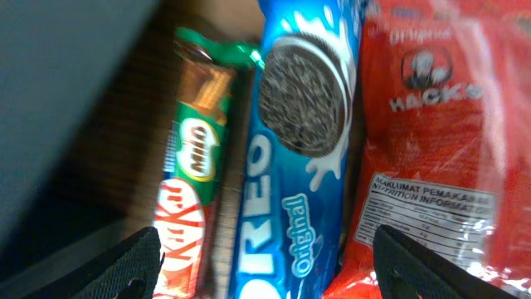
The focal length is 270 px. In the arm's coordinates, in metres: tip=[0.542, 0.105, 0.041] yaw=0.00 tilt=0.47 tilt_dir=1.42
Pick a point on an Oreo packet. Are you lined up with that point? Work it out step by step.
Oreo packet: pixel (286, 243)
Spot straight below the gripper: (260, 238)
Offset right in the image ≈ 0.009 m
Offset up in the image ≈ -0.001 m
Image right, in the arm's axes = (cos(yaw), sin(yaw)) = (cos(0.00), sin(0.00)) = (1.000, 0.000)
Image up, in the arm's axes = (-sin(yaw), cos(yaw)) = (0.000, 1.000)
Move = offset right × image right + offset up × image up = 0.009 × (1.000, 0.000) + (-0.001) × (0.000, 1.000) = (0.009, -0.001) m
New position = tip + move = (0.542, 0.105) + (0.009, -0.001) = (0.551, 0.104) m
Distance to move = √(0.009² + (-0.001)²) = 0.009 m
Lined up (within 0.02 m)? 0.009 < 0.02, so yes
